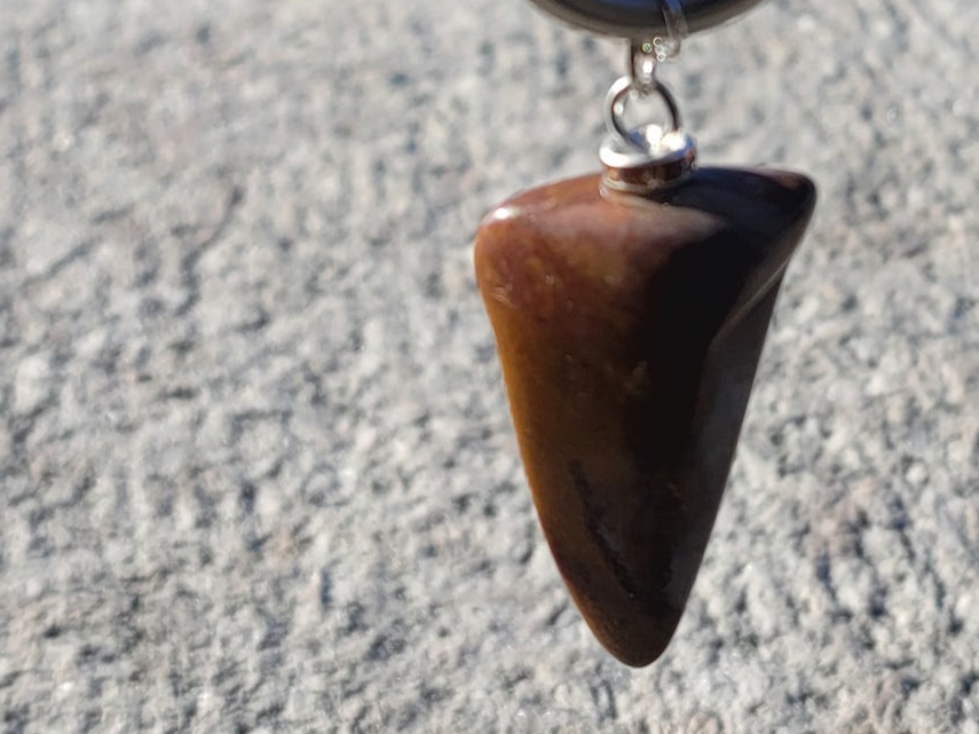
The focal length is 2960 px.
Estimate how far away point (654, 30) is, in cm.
18.9
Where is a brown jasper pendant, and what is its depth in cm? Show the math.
Pixel: (634, 371)
Edge pixels: (609, 649), (660, 188)
Apparent span = √((660 − 609)² + (649 − 188)²) = 464 px
Actual span ≈ 3.1 cm
Distance = focal length × actual span / apparent span = 2960 × 3.1 / 464 = 19.8 cm
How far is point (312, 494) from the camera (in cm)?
24.7
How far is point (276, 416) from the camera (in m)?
0.26
